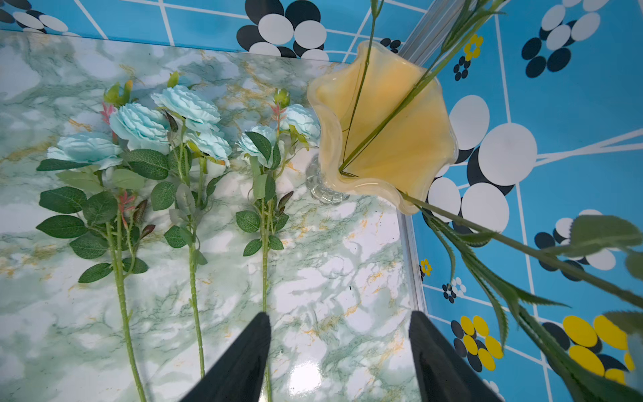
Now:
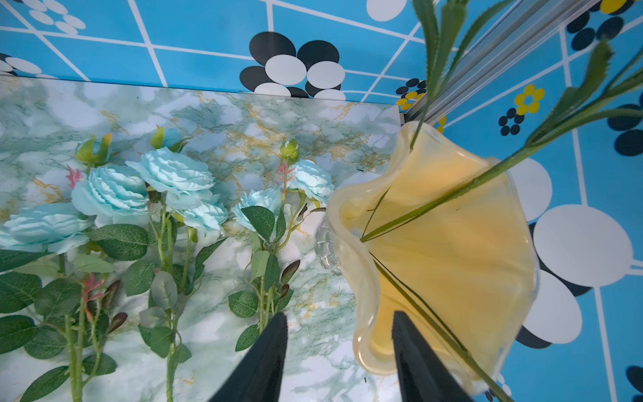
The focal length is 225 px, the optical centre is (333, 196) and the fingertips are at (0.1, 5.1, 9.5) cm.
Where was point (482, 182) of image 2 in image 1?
[420, 89]
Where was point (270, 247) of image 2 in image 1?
[268, 172]
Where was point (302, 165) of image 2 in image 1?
[292, 107]
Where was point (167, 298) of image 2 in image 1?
[188, 206]
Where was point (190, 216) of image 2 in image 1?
[202, 144]
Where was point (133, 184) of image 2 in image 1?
[155, 117]
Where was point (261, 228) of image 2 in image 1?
[261, 149]
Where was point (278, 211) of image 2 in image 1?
[273, 143]
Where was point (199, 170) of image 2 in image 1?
[209, 103]
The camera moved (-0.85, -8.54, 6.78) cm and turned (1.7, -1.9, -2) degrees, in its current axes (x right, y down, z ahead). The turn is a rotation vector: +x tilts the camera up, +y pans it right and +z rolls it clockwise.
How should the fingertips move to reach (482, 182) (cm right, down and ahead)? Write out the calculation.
Same point in image 1: (420, 89)
Lens distortion: small, but non-square pixels can throw off triangulation
Depth ≈ 16.5 cm
Right of the camera = (x - centre x) * depth / focal length = (482 - 333) * 16.5 / 225 = 10.9 cm
Down from the camera = (y - centre y) * depth / focal length = (182 - 196) * 16.5 / 225 = -1.0 cm
Offset = (right, down, depth) - fingertips = (10.9, -1.0, 16.5) - (0.1, 5.1, 9.5) = (10.8, -6.1, 7.0) cm
Between the fingers? no
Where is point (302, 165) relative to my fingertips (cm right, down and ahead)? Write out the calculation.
Same point in image 1: (292, 107)
Lens distortion: small, but non-square pixels can throw off triangulation
Depth ≈ 29.3 cm
Right of the camera ≈ -4.1 cm
Down from the camera ≈ -3.8 cm
Offset = (right, down, depth) - fingertips = (-4.1, -3.8, 29.3) - (0.1, 5.1, 9.5) = (-4.2, -8.9, 19.8) cm
Between the fingers? no
